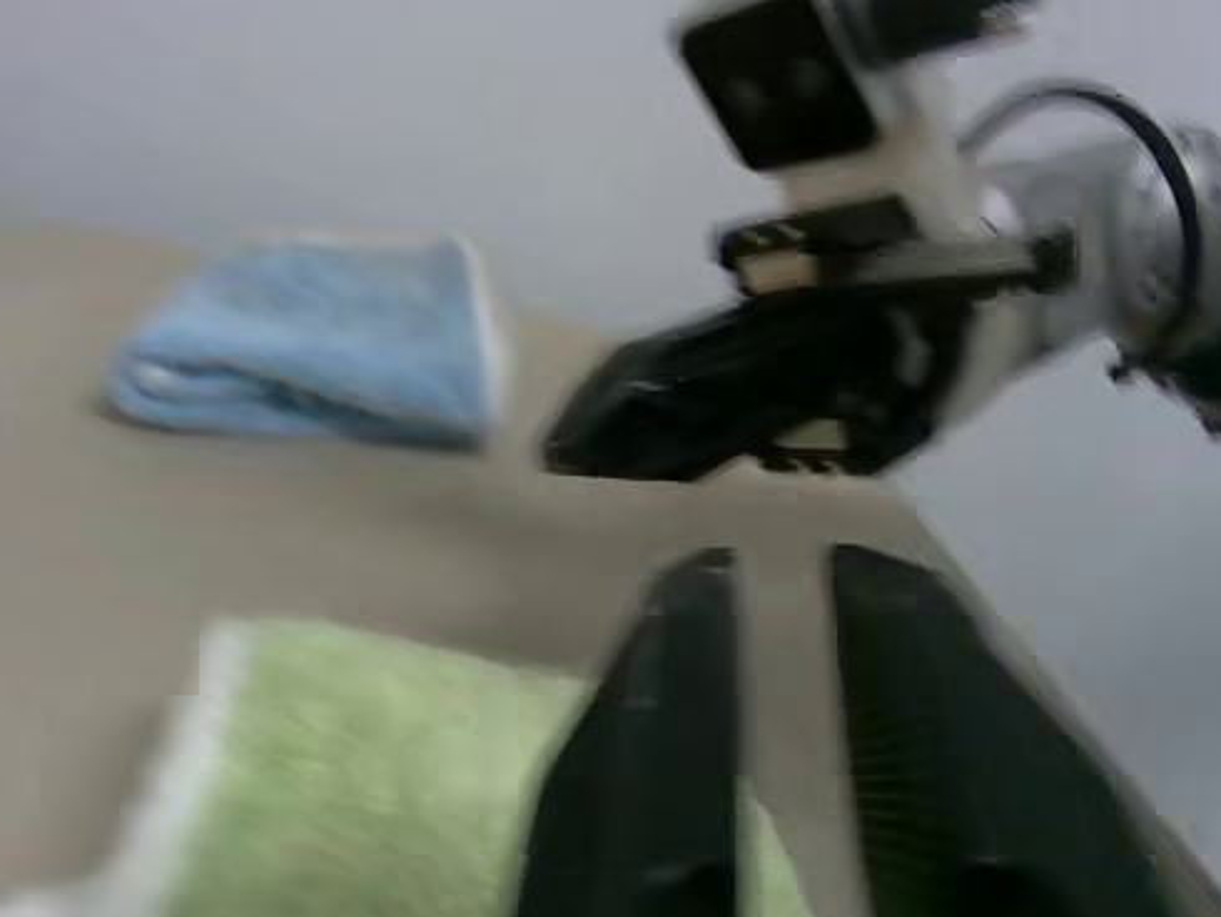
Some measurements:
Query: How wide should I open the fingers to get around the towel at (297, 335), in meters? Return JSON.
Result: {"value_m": 0.135}
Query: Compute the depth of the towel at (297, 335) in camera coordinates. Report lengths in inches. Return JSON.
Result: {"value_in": 14.4}
